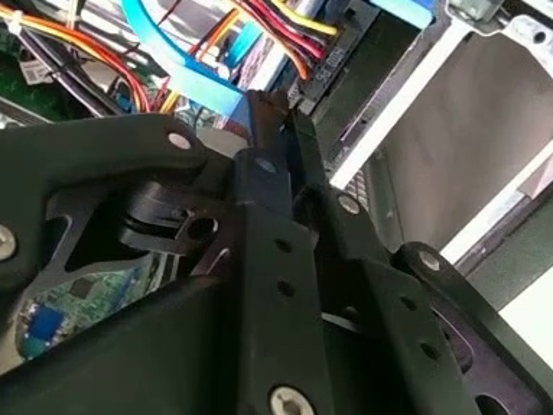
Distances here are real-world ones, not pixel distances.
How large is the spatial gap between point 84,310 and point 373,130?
0.328m

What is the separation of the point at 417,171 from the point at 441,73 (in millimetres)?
62

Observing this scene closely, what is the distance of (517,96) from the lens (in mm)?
223

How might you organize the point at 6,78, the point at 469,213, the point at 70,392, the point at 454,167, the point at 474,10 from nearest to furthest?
the point at 70,392
the point at 474,10
the point at 469,213
the point at 454,167
the point at 6,78

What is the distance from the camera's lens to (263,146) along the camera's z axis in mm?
130

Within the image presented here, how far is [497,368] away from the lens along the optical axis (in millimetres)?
105

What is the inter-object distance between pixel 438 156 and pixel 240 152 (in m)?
0.173

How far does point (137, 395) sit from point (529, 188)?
0.458 feet

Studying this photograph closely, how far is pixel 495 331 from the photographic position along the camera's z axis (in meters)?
0.108

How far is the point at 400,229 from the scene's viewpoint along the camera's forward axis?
275 millimetres

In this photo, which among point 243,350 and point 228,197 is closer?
point 243,350

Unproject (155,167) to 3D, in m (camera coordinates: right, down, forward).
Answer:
(-0.022, -0.007, 0.103)

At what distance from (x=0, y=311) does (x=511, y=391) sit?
8.3cm

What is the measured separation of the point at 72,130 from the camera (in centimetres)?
9.8

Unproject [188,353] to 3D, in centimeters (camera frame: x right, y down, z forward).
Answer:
(-1.2, 1.9, 7.7)

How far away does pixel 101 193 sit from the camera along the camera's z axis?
0.321ft

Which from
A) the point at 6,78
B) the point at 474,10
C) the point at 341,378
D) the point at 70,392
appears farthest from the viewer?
the point at 6,78

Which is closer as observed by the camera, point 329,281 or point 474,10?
point 329,281

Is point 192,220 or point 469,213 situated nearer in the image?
point 192,220

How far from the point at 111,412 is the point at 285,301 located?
1.13 inches

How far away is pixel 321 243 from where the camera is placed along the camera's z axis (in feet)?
0.395

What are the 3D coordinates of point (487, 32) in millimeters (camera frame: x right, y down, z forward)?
(57, -47, 156)

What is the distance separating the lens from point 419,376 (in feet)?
0.266
